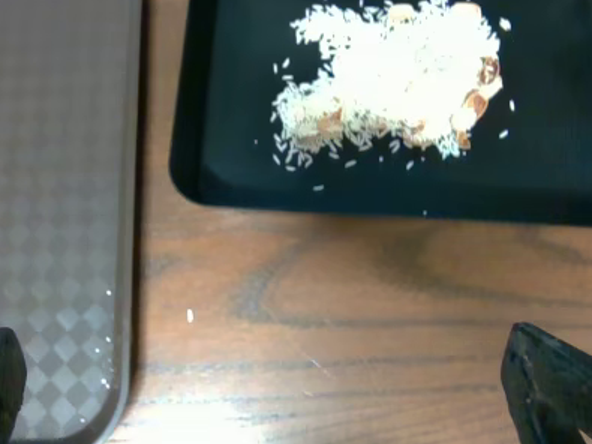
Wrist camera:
1. Is the target, the black tray seen at x=585, y=165, left or right of where the fingers are? Reply in plain English.
It's right for the black tray seen at x=585, y=165.
2. How far off is the black tray seen at x=585, y=165 from whoever took this picture (inches)? A rough figure will do. Reply in plain English.
The depth is 11 inches.
